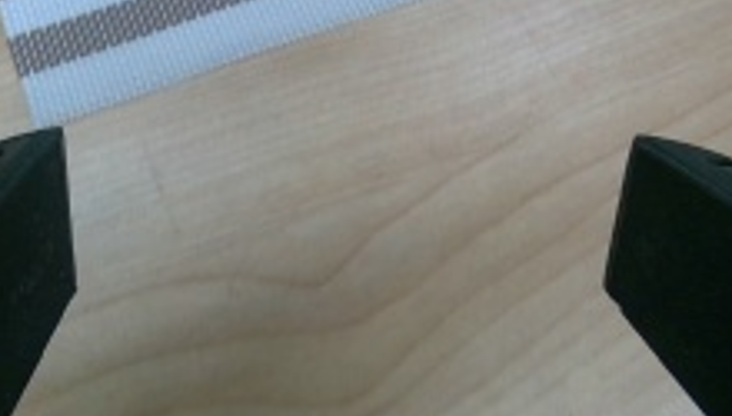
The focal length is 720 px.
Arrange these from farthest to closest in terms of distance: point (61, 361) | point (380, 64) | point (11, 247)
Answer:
point (380, 64), point (61, 361), point (11, 247)

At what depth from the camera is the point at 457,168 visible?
171 millimetres

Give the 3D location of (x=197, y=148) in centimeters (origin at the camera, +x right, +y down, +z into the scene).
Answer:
(-3.9, -1.4, 16.4)

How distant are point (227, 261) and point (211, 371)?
0.024m

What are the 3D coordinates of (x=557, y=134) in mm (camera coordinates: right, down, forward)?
(44, -18, 176)

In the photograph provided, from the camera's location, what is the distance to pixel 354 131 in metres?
0.170

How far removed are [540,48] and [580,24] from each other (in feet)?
0.042

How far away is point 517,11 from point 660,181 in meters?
0.100

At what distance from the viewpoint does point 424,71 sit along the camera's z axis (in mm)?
176

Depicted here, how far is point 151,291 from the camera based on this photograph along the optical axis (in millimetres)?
155

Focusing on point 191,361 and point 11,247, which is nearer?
point 11,247

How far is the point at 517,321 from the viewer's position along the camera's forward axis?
163 mm

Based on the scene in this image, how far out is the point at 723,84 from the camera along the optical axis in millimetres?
185

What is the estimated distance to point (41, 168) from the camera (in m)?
0.087

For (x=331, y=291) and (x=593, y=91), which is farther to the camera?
(x=593, y=91)

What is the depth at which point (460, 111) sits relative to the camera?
174 mm

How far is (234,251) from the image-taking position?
0.159 meters

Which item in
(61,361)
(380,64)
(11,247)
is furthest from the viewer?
(380,64)

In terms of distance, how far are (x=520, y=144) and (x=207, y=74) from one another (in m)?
0.076

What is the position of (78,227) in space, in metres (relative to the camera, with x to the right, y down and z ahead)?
(-0.064, 0.005, 0.156)

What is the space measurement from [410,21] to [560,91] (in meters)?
0.040

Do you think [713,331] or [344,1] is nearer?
[713,331]

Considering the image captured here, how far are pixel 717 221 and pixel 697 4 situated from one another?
0.410 feet
